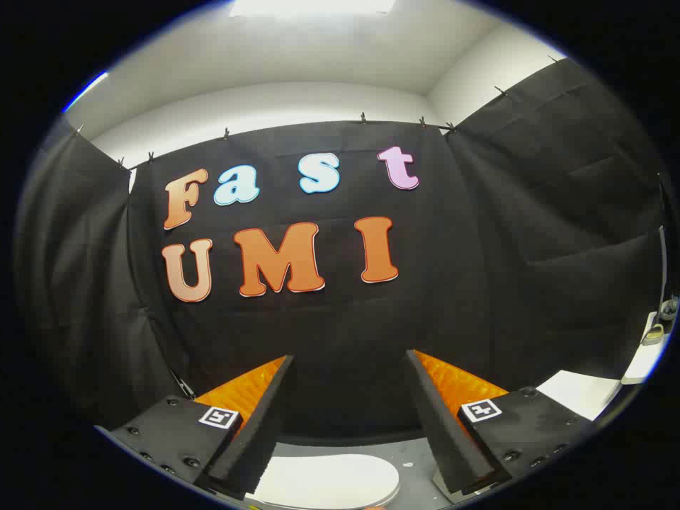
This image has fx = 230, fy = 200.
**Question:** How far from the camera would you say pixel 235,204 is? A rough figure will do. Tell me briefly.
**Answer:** Around 42 inches.

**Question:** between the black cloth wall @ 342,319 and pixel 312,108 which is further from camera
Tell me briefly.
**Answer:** It would be pixel 312,108.

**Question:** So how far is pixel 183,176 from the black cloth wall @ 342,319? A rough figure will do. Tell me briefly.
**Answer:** approx 52 inches

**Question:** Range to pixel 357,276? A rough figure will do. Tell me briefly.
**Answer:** Maybe 40 inches.

